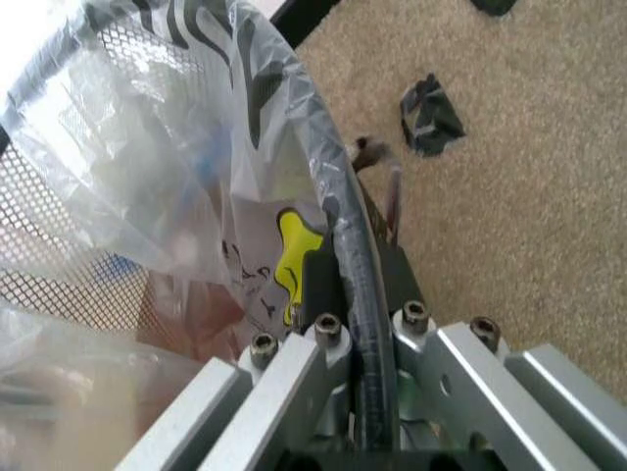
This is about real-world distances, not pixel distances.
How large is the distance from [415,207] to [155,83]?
262 mm

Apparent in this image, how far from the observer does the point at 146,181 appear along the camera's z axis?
185 millimetres

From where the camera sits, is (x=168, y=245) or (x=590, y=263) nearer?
(x=168, y=245)

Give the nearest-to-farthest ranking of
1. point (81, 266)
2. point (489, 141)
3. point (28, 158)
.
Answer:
1. point (28, 158)
2. point (81, 266)
3. point (489, 141)

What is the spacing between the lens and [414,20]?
362mm

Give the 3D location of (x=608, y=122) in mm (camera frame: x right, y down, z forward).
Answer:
(242, -70, 255)

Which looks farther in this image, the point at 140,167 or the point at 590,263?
the point at 590,263

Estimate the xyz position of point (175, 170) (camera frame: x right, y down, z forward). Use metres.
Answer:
(-0.078, -0.029, 0.183)

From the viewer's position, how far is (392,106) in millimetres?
366

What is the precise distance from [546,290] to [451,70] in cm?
18.7

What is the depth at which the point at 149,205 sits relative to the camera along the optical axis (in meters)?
0.192

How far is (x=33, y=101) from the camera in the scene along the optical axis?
0.499 ft

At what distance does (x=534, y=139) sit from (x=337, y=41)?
0.251 meters

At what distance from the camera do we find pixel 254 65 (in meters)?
0.122

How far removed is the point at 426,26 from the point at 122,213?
336 mm

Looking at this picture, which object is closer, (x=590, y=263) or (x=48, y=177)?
(x=48, y=177)

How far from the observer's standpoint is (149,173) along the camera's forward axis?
0.600ft

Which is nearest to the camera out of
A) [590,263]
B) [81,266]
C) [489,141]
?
[81,266]

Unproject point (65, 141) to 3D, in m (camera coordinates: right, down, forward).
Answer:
(-0.129, -0.038, 0.165)

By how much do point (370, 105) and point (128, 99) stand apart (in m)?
0.285

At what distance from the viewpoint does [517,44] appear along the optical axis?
0.301m

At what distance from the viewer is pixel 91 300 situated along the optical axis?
20.6 cm

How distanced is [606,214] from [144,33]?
1.082ft
